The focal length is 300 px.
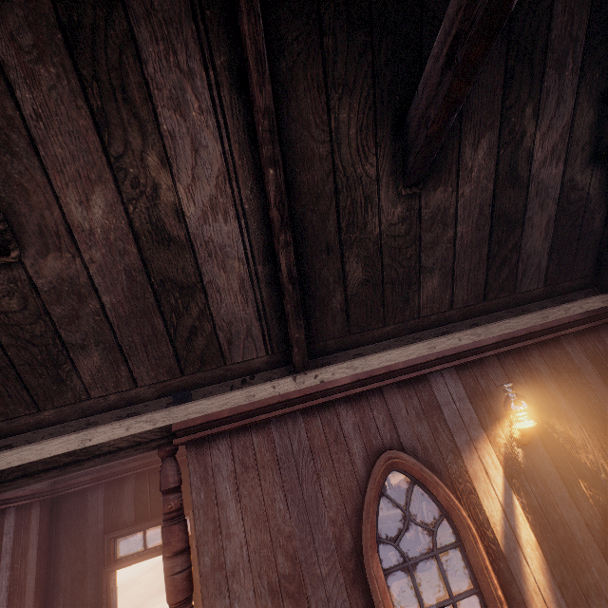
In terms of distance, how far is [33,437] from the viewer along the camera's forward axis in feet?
10.8

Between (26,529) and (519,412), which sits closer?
(519,412)

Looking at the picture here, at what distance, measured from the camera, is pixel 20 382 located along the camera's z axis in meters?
3.10

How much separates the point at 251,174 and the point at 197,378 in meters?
2.33

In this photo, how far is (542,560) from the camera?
9.96ft

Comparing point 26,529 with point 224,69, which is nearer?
point 224,69

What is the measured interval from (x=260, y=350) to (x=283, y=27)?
3111 mm

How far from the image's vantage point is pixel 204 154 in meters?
2.79

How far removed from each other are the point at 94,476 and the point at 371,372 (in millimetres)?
6526

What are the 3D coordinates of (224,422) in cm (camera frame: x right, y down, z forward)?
(-87, 130, 333)

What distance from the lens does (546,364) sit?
392 cm

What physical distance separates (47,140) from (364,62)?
112 inches

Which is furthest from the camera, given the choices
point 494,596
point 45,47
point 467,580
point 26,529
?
point 467,580

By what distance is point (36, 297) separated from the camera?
287cm

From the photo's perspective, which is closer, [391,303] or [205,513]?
[205,513]

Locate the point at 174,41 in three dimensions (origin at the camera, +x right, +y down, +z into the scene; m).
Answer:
(-1.05, -2.14, 2.47)

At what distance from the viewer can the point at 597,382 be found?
3859 mm

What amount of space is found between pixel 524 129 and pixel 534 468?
12.5 feet

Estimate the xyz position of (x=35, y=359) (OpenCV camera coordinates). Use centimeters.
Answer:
(-270, 56, 306)

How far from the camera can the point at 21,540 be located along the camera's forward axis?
541 centimetres

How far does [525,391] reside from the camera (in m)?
3.75

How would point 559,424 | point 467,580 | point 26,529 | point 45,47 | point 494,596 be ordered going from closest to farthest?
point 45,47, point 494,596, point 559,424, point 26,529, point 467,580

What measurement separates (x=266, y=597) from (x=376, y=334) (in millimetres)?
2862
